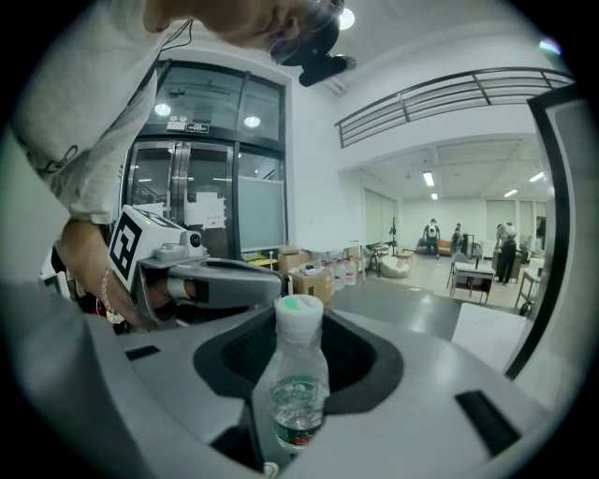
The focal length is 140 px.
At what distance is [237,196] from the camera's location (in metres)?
2.11

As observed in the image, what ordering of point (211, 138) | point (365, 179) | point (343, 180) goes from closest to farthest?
point (211, 138), point (343, 180), point (365, 179)

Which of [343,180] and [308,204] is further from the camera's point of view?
[343,180]

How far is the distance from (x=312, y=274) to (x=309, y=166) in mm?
2073

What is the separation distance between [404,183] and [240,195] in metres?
5.26

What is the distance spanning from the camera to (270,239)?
101.55 inches

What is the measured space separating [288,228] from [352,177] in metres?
2.35

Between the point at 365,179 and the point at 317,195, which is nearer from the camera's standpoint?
the point at 317,195

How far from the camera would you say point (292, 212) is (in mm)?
2522

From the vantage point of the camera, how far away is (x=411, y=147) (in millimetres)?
1731

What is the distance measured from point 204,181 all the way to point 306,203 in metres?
1.78

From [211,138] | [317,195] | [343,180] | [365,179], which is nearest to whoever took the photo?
[211,138]

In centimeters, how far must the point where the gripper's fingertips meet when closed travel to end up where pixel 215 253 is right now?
233.4

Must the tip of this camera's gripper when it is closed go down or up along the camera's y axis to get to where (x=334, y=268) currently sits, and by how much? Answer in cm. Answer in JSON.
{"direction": "down", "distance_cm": 43.7}

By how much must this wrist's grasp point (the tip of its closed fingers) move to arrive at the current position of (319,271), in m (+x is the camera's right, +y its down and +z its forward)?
(0.250, 0.376, 1.795)

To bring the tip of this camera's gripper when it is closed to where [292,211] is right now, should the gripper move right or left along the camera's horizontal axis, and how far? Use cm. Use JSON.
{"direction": "left", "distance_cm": 16.6}

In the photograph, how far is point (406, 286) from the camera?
2.37m

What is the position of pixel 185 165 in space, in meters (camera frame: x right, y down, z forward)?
(-1.736, -1.132, 1.598)

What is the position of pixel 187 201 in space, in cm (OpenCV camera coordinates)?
(-167.6, -57.5, 169.4)

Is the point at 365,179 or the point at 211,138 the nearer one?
the point at 211,138

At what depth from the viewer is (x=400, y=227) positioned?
20.115ft

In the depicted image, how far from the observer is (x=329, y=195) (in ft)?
9.85

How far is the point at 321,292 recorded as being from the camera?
6.218 ft

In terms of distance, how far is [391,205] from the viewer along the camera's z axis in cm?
563.2

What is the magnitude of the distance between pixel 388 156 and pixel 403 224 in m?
5.23

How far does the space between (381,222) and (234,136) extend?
5.34 metres

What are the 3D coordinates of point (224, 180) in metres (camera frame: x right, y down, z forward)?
(-1.246, -0.973, 1.987)
